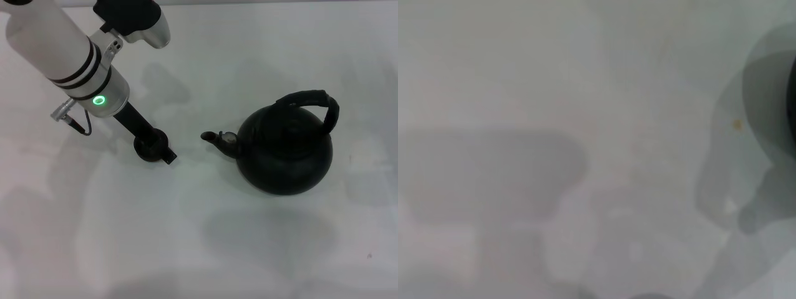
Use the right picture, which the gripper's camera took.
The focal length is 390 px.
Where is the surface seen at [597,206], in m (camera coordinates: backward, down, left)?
(-0.217, 0.032, 0.000)

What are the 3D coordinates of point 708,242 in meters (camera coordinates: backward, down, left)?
(-0.219, 0.053, -0.063)

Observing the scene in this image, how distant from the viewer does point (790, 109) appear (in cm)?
23.4

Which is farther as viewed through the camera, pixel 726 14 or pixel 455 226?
pixel 726 14

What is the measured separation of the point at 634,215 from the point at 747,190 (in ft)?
0.233

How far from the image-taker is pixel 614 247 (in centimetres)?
21.1

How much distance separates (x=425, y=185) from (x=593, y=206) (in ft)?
0.301

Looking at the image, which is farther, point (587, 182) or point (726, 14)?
point (726, 14)

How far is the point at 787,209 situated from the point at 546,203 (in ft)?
0.466

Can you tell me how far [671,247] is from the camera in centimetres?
21.5

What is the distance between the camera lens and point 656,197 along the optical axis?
0.734 feet

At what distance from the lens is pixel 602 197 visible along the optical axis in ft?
0.720

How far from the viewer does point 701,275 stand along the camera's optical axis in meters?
0.213

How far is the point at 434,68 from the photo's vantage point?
0.234 meters

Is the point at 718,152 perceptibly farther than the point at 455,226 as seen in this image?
Yes

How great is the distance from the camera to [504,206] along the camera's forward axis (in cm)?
21.0

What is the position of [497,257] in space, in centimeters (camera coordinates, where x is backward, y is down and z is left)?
(-20.1, 5.6, 5.1)

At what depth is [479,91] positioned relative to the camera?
0.232 meters

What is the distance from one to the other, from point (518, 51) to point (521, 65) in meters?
0.010

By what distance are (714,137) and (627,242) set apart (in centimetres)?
8.6

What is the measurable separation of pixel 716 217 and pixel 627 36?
12.8 centimetres
